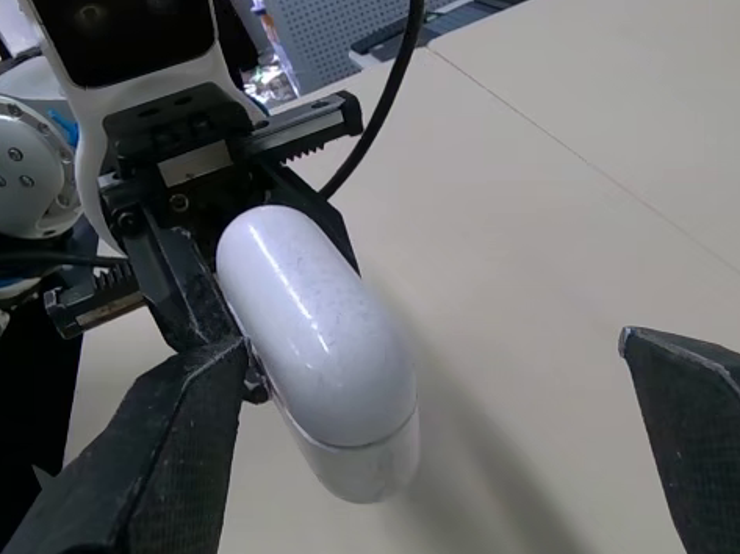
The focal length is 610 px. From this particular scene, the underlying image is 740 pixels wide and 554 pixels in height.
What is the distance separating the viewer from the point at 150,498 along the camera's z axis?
62 mm

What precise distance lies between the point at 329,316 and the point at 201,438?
2.7 cm

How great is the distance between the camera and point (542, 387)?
0.293 metres

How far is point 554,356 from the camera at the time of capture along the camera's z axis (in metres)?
0.307

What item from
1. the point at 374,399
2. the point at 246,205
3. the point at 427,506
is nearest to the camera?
the point at 374,399

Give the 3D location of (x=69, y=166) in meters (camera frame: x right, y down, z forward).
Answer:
(-0.115, -0.042, 0.234)

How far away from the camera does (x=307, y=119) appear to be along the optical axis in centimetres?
17.5

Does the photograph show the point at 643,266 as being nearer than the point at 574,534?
No

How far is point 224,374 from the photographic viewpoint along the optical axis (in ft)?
0.286

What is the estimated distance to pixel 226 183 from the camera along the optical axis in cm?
16.7

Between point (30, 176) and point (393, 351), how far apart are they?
206 millimetres

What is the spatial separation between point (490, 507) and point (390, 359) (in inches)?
7.47

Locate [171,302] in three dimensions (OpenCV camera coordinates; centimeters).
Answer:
(-4.7, 0.6, 14.6)

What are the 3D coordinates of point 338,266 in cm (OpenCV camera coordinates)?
(-0.6, -0.2, 11.0)

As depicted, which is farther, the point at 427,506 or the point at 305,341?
the point at 427,506

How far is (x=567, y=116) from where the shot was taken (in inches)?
19.16

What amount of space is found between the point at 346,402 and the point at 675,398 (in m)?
0.047

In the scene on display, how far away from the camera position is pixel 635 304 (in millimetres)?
320

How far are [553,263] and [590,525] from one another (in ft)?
0.554

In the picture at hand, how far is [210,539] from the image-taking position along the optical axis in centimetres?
7.9

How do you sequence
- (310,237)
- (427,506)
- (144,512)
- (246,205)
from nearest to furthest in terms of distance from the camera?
(144,512)
(310,237)
(246,205)
(427,506)

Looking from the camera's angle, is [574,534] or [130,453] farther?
[574,534]

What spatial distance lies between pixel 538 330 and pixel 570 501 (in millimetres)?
102
